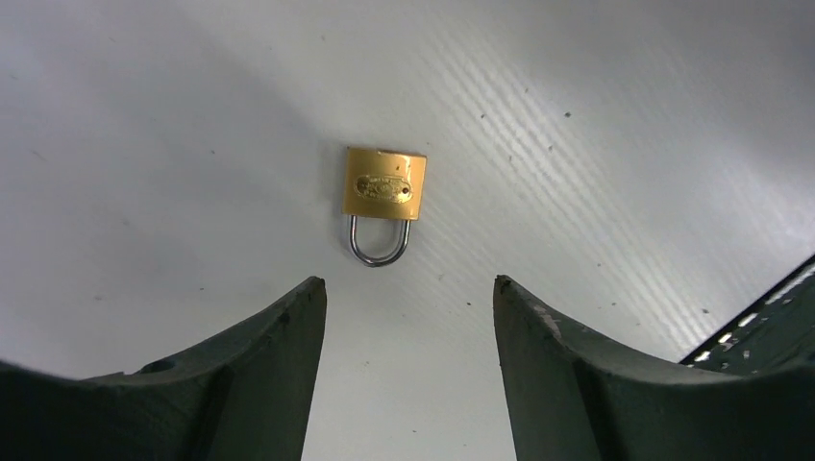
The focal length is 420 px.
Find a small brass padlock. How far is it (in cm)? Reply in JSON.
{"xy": [382, 172], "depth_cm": 19.1}
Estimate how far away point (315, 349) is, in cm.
13.1
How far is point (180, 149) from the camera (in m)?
0.188
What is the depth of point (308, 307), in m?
0.121
